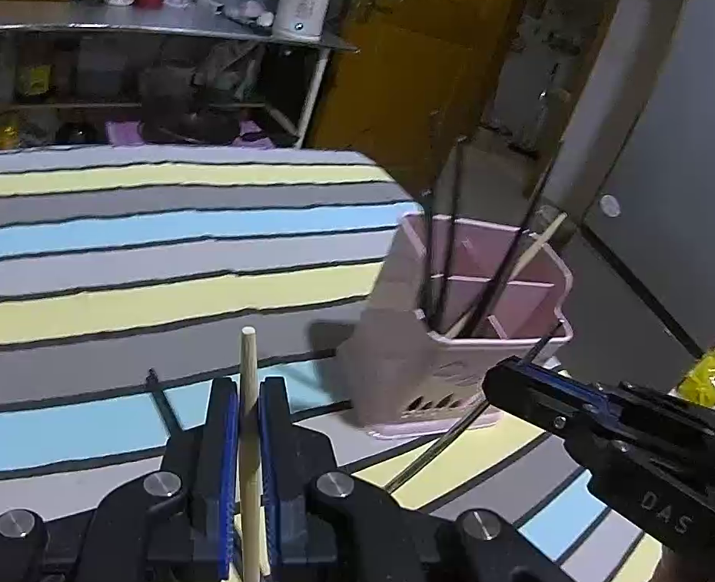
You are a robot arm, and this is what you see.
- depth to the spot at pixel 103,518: 0.063 meters
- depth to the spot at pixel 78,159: 0.487 meters
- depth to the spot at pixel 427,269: 0.307 meters
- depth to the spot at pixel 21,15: 0.848 meters
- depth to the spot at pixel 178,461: 0.083 meters
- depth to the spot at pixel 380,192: 0.685 meters
